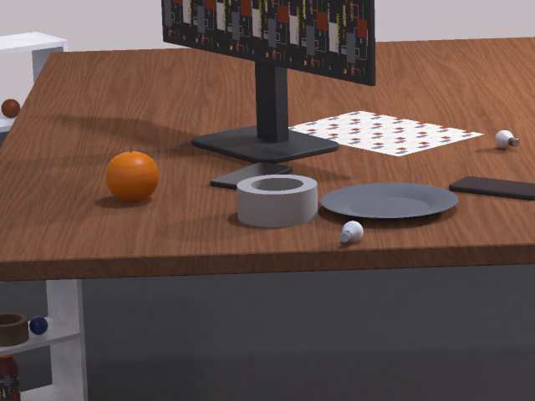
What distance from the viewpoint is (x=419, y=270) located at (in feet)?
17.481

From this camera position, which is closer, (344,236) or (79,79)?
(344,236)

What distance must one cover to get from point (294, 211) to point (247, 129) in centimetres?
59.5

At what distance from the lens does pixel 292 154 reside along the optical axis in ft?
9.975

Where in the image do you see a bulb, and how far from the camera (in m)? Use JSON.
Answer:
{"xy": [351, 232], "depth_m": 2.552}

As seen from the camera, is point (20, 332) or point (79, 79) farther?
point (20, 332)

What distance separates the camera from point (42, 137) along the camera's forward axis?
128.35 inches

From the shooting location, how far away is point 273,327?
4.880 meters

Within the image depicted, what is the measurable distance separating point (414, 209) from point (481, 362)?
192.1cm

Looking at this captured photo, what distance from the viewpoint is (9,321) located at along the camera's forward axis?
4313 millimetres

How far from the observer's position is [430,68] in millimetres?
3769

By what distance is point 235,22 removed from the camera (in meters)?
3.138

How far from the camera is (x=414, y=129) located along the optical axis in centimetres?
323.7

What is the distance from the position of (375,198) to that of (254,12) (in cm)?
47.3

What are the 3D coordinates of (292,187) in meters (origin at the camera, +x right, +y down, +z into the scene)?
(0.037, -0.019, 2.733)

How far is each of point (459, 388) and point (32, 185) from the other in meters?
1.749

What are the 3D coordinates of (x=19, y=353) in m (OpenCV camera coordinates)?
(-0.625, 0.387, 4.735)

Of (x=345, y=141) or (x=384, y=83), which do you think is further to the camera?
(x=384, y=83)
